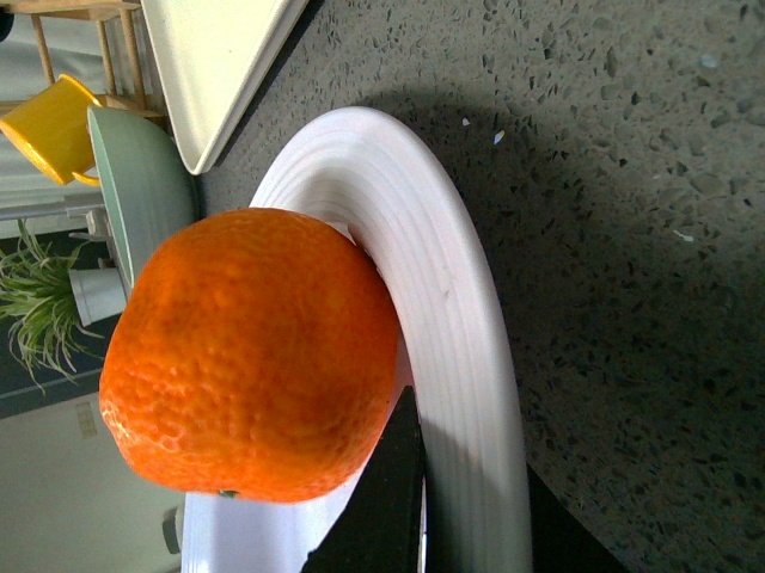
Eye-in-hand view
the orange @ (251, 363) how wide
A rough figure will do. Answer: Somewhere near 2 in.
